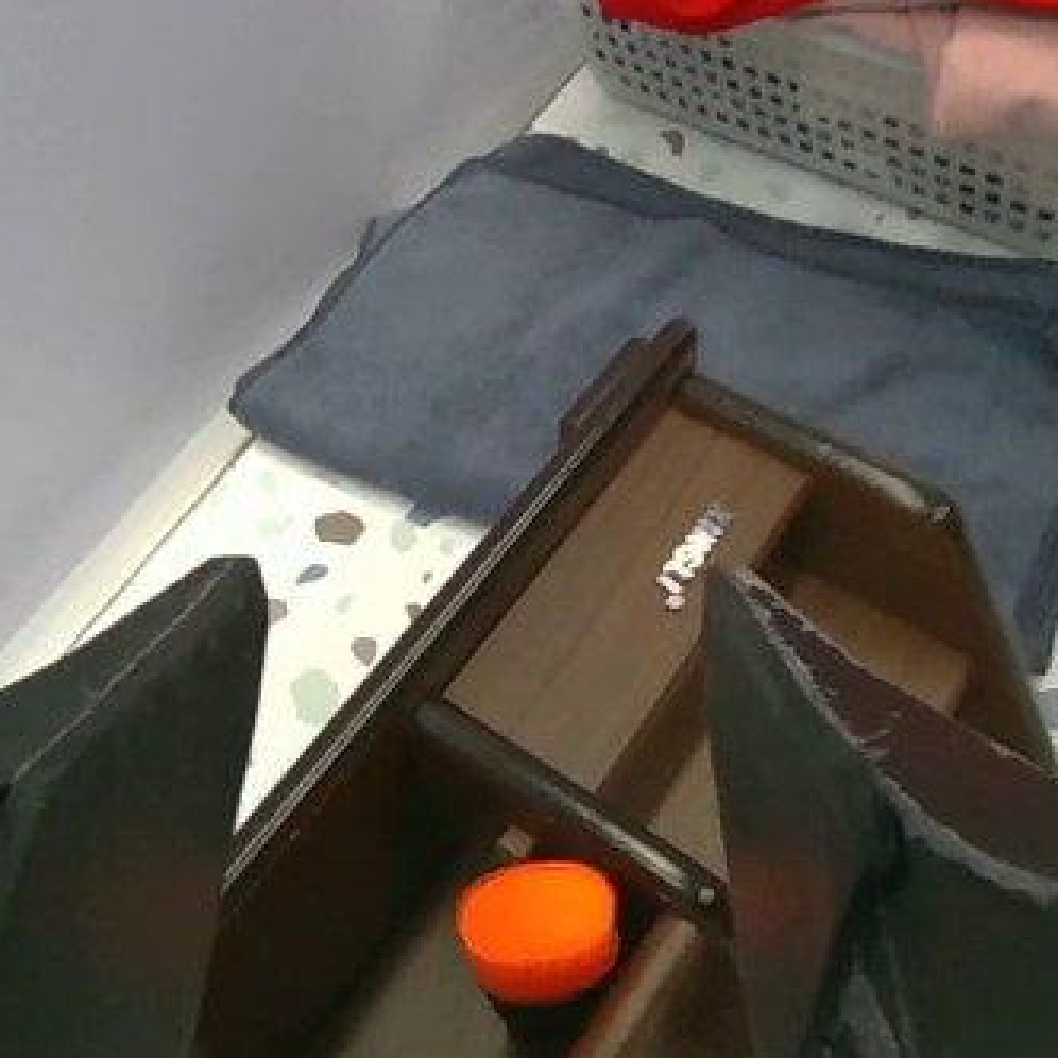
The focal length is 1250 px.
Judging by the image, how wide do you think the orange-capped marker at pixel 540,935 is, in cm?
2.8 centimeters
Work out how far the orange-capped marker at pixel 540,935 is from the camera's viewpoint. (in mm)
213 millimeters
